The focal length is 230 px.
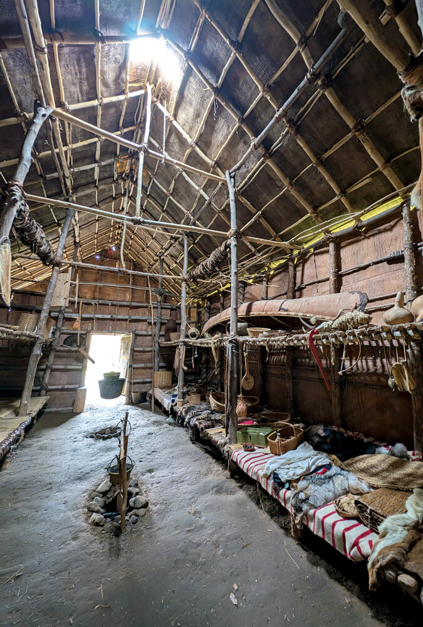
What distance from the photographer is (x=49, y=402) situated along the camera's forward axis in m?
8.38

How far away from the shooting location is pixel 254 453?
3744mm

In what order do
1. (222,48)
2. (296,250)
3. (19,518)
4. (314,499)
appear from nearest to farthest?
(314,499), (19,518), (222,48), (296,250)

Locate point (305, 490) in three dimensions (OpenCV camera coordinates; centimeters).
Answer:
(110, 207, 266)

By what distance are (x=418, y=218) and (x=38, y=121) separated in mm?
6027

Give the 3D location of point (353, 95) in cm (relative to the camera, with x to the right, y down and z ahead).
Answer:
(203, -311, 323)

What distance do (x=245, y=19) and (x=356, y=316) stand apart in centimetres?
462

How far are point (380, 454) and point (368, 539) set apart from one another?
4.64ft

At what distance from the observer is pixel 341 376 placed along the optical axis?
14.1 ft

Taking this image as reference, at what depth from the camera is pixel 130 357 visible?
1005cm

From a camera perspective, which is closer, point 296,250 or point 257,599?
point 257,599

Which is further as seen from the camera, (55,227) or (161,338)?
(161,338)

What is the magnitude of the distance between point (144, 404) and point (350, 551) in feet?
29.0

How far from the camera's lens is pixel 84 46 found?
3684 mm

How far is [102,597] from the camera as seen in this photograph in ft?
6.65

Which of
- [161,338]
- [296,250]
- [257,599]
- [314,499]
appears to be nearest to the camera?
[257,599]

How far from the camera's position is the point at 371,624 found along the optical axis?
1.79 metres

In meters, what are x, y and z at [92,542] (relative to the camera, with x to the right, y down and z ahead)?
(-1.39, 2.68, 2.65)

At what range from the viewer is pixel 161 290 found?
10.6 meters

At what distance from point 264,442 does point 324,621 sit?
2.25 metres

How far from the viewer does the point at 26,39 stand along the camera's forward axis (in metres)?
2.83

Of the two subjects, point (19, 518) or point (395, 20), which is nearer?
point (395, 20)

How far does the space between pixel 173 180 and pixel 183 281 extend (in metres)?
3.06
